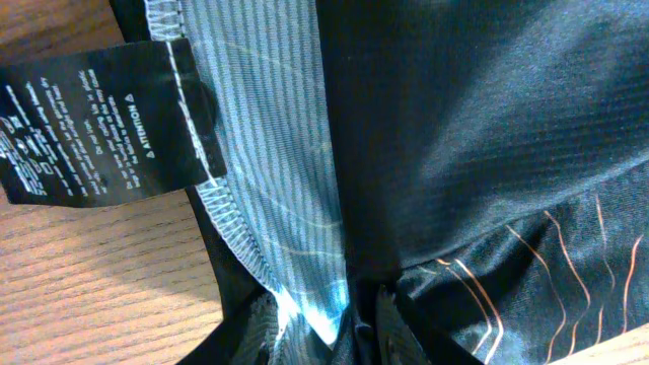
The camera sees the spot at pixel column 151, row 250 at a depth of 9 centimeters.
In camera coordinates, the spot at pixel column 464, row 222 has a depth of 10 centimeters.
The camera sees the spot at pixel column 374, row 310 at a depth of 9 centimeters.
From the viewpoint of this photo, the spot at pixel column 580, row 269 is 10 centimeters away.
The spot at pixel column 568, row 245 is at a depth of 10 centimeters.
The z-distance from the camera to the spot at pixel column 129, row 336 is 10 centimeters.
